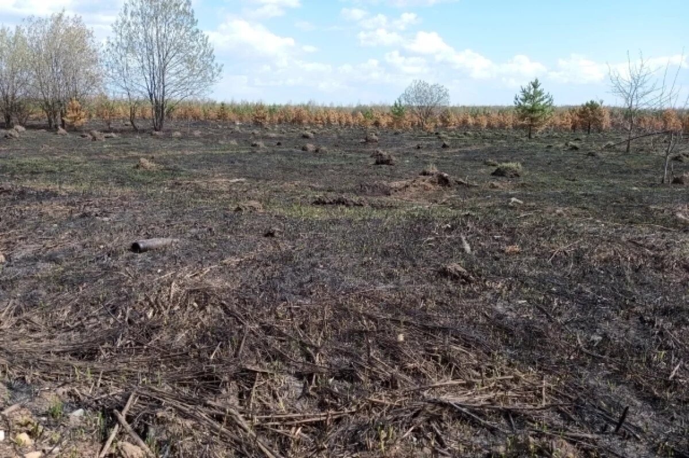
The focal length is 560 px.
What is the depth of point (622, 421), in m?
3.303
